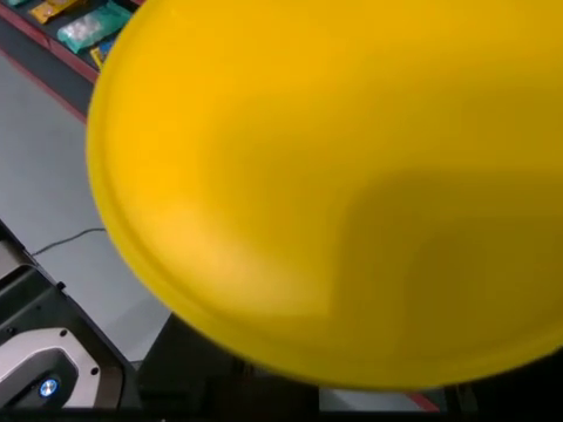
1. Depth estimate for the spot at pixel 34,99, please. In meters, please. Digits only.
1.844
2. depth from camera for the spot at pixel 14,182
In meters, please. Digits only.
1.623
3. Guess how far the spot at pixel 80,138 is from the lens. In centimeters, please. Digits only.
167.9
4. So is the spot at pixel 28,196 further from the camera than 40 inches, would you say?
Yes.
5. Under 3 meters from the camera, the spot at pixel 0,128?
Yes.
